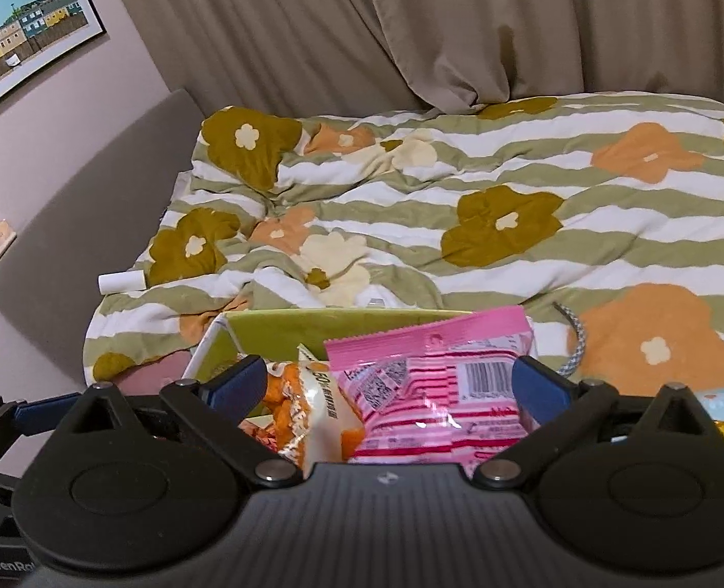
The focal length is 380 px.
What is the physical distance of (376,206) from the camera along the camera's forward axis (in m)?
0.875

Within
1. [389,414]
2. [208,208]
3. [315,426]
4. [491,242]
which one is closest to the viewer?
[389,414]

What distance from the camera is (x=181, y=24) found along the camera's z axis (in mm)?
1066

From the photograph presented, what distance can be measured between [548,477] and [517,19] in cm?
116.2

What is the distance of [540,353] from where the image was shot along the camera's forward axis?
51.2cm

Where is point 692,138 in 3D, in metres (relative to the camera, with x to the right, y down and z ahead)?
(0.789, -0.361, 0.599)

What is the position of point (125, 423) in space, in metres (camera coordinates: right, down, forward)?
(-0.052, 0.029, 0.069)

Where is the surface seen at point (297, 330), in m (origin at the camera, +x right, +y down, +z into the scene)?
(-0.051, 0.029, 0.299)

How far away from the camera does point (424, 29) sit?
0.923m

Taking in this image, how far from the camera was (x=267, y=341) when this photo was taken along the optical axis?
31.6 cm

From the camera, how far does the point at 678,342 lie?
1.353 feet

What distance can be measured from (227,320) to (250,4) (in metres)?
1.252

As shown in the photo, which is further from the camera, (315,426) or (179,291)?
(179,291)

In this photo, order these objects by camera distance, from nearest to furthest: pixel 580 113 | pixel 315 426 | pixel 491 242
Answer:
pixel 315 426 < pixel 491 242 < pixel 580 113

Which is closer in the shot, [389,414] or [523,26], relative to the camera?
[389,414]

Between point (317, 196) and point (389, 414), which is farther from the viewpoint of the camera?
point (317, 196)

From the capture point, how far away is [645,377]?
16.05 inches

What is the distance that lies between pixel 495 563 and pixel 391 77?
4.398 ft

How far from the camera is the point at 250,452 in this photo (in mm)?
66

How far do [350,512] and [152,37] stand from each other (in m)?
1.724

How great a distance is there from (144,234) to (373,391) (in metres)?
1.187

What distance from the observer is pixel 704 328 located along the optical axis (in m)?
0.402

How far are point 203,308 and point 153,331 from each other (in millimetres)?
126
